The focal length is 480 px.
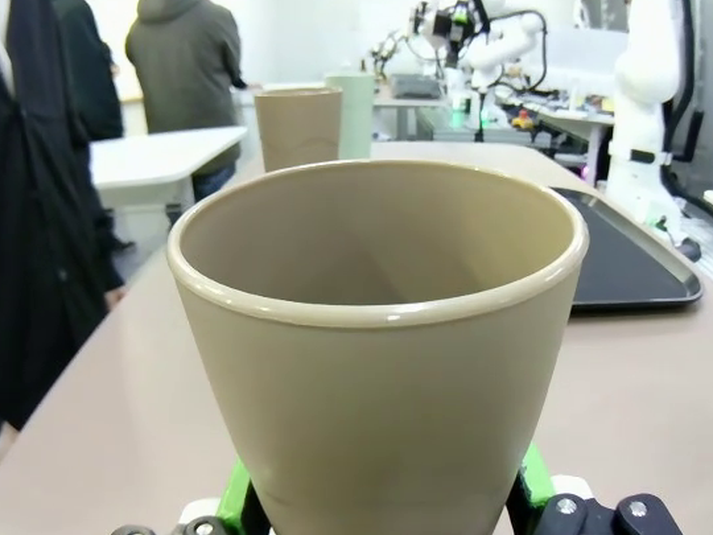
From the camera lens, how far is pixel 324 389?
0.221 feet

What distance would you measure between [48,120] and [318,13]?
432.2 cm

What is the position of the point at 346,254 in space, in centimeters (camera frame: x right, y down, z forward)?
(-0.3, -0.4, 13.3)

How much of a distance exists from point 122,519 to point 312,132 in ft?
1.141

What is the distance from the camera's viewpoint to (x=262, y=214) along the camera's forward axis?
117 mm

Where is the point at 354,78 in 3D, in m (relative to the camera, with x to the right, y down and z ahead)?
(-0.003, -0.301, 0.726)

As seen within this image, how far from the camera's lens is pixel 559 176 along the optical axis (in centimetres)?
76.7

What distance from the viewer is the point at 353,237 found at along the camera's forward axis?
13.2 centimetres

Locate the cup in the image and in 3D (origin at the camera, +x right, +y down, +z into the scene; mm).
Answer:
(378,396), at (3, 19, 67)

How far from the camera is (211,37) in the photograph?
144.7cm

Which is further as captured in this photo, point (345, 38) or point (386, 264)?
point (345, 38)

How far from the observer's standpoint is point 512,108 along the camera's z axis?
240.7 cm

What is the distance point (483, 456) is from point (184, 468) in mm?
200

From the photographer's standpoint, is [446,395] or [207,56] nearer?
[446,395]

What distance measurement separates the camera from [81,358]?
0.318 m

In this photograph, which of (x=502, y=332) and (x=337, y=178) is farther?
(x=337, y=178)

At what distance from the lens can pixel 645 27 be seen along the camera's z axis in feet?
2.292

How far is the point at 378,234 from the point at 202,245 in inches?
1.97
